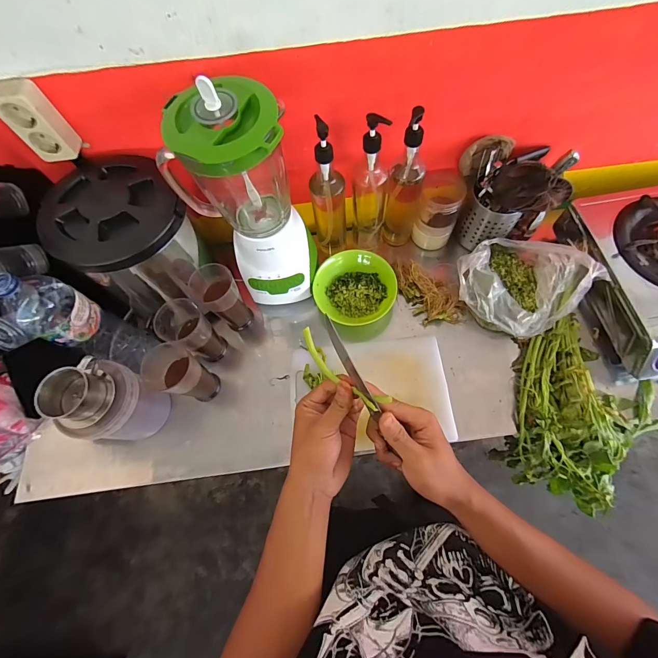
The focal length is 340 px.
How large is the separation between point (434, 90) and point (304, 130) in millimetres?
223

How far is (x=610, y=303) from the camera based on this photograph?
24.56 inches

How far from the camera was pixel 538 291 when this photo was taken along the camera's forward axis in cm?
62.7

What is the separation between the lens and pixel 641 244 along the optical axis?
611mm

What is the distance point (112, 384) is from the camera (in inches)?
22.48

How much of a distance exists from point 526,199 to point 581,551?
1302 mm

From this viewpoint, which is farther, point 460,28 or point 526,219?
point 526,219

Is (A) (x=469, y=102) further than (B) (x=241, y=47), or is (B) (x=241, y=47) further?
(A) (x=469, y=102)

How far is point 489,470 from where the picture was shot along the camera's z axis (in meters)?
1.293

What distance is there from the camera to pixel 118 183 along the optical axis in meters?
0.564

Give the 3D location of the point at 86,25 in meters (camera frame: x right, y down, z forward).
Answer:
(-0.300, -0.377, 0.410)

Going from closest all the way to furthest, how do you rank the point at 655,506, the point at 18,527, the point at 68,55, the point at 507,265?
1. the point at 68,55
2. the point at 507,265
3. the point at 655,506
4. the point at 18,527

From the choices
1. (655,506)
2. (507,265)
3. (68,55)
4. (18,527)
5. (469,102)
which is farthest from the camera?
(18,527)

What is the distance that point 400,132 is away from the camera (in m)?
0.565

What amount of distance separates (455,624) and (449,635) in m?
0.014

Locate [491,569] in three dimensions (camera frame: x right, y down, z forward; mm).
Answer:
(172, 253, 366)

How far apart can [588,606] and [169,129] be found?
68.0 centimetres

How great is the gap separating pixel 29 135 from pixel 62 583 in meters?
1.560

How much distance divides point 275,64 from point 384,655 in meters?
0.698

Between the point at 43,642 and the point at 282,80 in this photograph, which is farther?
the point at 43,642

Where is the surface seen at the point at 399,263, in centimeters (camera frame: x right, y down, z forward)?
(15.7, -14.7, 73.9)

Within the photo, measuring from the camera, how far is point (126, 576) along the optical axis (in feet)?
4.268

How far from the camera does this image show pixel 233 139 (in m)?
0.410
